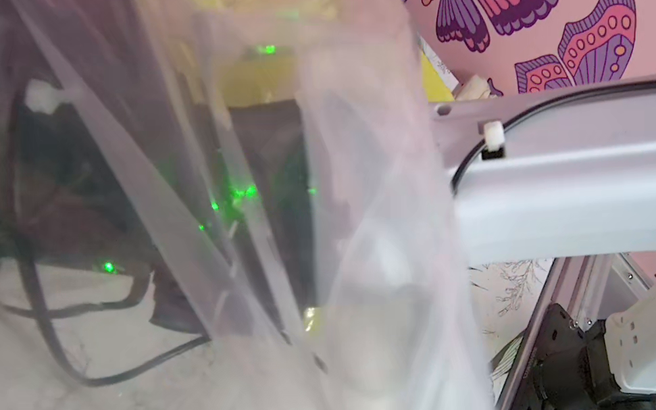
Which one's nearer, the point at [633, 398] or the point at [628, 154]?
the point at [628, 154]
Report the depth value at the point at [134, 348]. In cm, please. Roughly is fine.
34 cm
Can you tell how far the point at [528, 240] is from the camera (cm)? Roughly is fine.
16 cm
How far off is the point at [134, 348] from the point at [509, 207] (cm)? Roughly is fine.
29 cm
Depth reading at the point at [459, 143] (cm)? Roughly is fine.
15 cm
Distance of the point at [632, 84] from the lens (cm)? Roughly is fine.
15 cm
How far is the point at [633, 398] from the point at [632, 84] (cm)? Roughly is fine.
36 cm
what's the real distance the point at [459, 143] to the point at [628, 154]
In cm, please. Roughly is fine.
5 cm
